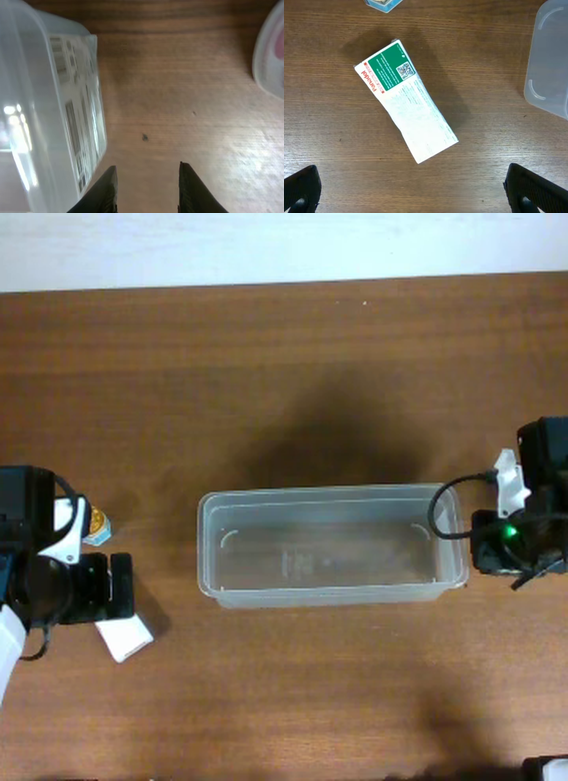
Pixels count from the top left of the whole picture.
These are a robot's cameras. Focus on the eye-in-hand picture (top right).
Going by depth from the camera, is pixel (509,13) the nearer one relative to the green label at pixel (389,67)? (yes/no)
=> No
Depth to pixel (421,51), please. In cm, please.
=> Close to 21.0 centimetres.
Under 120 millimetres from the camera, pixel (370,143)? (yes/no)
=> No
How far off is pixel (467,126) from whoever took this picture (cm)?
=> Estimated at 23.6 centimetres.
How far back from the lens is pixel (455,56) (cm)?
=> Close to 21.5 centimetres.
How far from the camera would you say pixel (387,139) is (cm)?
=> The camera is 22.8 centimetres from pixel (387,139).
